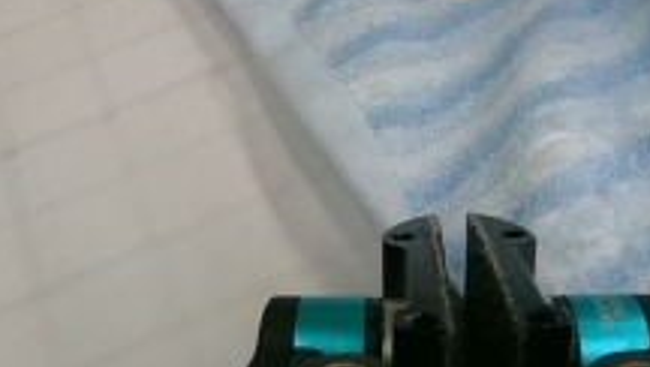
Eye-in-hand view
How far does the spot at <154, 145> lie from the point of view of this shot? [m] Leave out the unit.
Answer: 0.151
depth of the spot at <97, 70>
[m] Leave out the unit.
Answer: 0.168
How far is the spot at <624, 317> away from the spot at <519, 34>? [m] Leave out the unit.
Answer: 0.091
Check if the spot at <519, 34> is closer to camera than the spot at <624, 317>. Write 1 for yes and 0 for no.
Answer: 0
Estimate how far from the lens the spot at <185, 332> is. [m] Leave out the unit.
Answer: 0.123
What's the camera's distance to the spot at <516, 34>? [m] Leave out the unit.
Answer: 0.151
